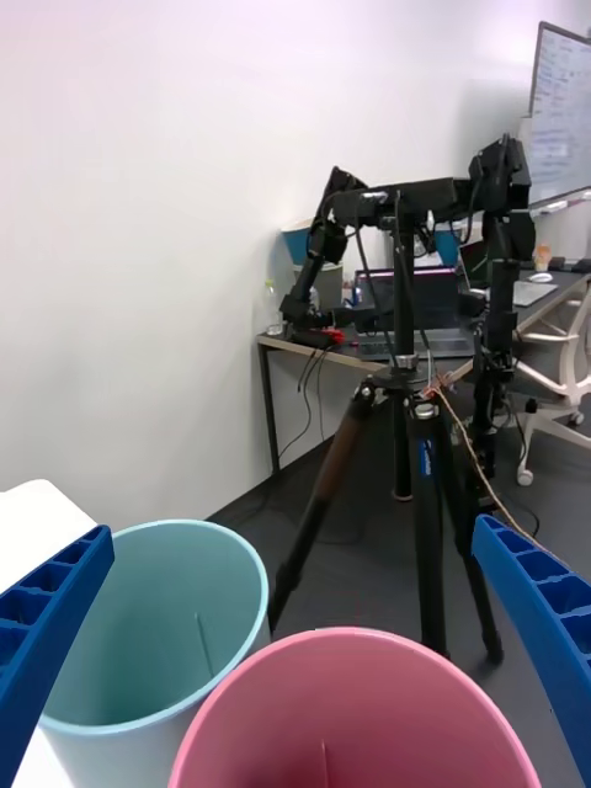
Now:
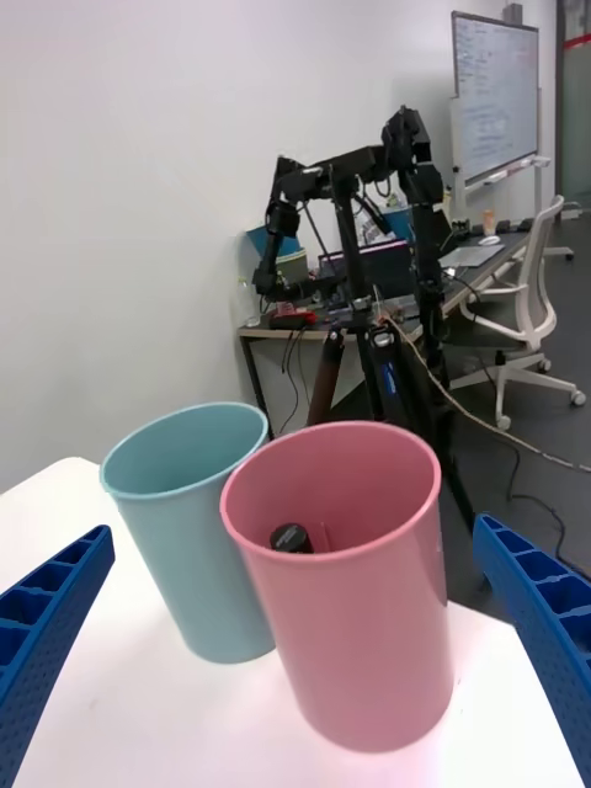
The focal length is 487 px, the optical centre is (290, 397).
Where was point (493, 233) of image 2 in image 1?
[545, 269]
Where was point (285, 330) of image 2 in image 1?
[307, 347]
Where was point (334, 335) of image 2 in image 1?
[366, 391]
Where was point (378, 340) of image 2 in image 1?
[420, 411]
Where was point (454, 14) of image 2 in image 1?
[542, 25]
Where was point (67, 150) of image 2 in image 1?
[97, 118]
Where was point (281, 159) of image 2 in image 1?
[336, 170]
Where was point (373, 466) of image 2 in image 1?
[416, 703]
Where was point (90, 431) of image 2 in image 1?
[80, 428]
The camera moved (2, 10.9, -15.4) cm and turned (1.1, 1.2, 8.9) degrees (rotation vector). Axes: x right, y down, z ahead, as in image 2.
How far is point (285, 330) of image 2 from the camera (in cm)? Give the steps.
Match in image 1: (307, 347)
Lens distortion: small
Corrected for the turn = (307, 347) rotated by (-1.1, -1.2, -8.9) degrees = (290, 355)
Parallax in y = 355 - 330 = 25 px
Pixels from centre = 355 - 397 = -42 px
Depth = (focal length * move down - pixels from centre * move ahead) / parallax = (487 * 10.9 - (-42) * (-15.4)) / 25 = (5308.3 - 646.8) / 25 = 4661.5 / 25 = 186.5 cm
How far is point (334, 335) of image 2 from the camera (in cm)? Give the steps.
Match in image 1: (366, 391)
Lens distortion: small
Corrected for the turn = (366, 391) rotated by (-1.1, -1.2, -8.9) degrees = (354, 389)
Parallax in y = 389 - 335 = 54 px
Pixels from centre = 389 - 397 = -8 px
Depth = (focal length * move down - pixels from centre * move ahead) / parallax = (487 * 10.9 - (-8) * (-15.4)) / 54 = (5308.3 - 123.2) / 54 = 5185.1 / 54 = 96.0 cm
